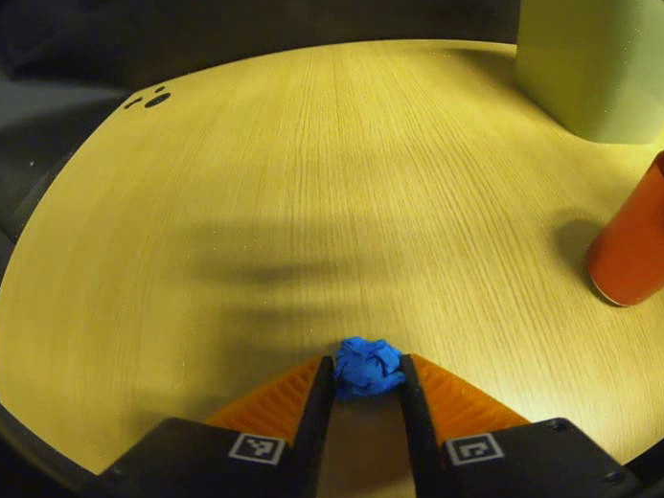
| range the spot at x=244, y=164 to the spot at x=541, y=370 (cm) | 29 |
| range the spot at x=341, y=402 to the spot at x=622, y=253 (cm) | 18 |
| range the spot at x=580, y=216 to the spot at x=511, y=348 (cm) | 14 |
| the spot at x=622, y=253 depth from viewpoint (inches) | 5 |
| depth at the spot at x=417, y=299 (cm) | 17 |
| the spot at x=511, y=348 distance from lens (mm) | 143 |
